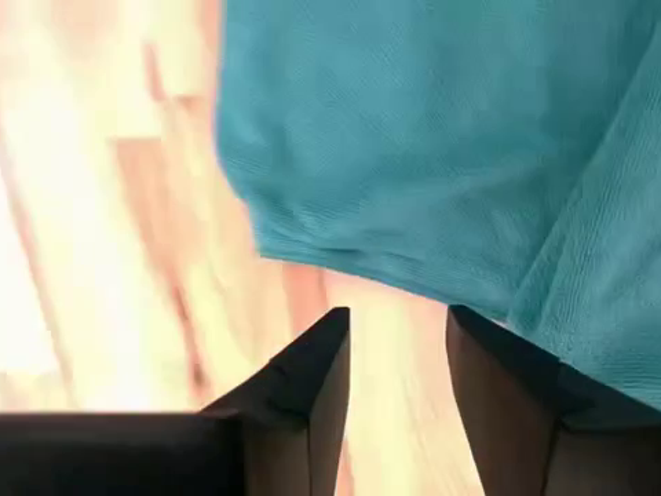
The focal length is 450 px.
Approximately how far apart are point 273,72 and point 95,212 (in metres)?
0.10

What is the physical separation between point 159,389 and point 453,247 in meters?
0.16

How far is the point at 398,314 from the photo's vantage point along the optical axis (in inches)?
7.05

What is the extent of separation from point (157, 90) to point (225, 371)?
0.409 feet

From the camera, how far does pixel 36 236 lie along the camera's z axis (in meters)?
0.22

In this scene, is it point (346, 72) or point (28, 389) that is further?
point (28, 389)

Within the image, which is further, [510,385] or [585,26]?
[585,26]

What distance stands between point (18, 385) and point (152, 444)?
271 mm

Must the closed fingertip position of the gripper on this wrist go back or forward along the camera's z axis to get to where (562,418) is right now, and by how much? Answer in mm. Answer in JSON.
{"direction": "back", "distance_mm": 52}

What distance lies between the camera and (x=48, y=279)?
225mm

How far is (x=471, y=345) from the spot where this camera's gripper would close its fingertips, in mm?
25

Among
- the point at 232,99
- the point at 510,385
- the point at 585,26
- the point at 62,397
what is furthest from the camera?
the point at 62,397

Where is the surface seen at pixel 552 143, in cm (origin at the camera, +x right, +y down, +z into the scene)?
(7.6, -3.6, 14.7)

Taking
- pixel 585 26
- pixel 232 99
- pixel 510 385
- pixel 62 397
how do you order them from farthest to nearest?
pixel 62 397 > pixel 232 99 > pixel 585 26 > pixel 510 385

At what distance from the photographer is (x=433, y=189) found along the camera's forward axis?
6.40 inches

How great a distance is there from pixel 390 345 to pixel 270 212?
0.07 meters

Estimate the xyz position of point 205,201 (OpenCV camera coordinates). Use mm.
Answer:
(-51, -19, 190)

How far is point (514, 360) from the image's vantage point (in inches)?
2.89

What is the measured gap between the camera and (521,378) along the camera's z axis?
67mm

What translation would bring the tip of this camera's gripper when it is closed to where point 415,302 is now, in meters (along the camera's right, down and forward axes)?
(0.016, 0.002, 0.068)

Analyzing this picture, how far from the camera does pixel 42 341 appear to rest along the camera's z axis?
23.7 centimetres

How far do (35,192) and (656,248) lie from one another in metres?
0.26

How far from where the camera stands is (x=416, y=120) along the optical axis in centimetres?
15.8

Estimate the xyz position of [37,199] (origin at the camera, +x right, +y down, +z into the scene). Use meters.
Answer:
(-0.134, -0.022, 0.215)

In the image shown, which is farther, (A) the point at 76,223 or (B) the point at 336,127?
(A) the point at 76,223

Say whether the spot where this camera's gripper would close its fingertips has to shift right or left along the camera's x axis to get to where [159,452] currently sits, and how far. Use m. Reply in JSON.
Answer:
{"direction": "left", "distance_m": 0.032}

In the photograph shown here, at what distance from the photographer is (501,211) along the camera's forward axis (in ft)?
0.52
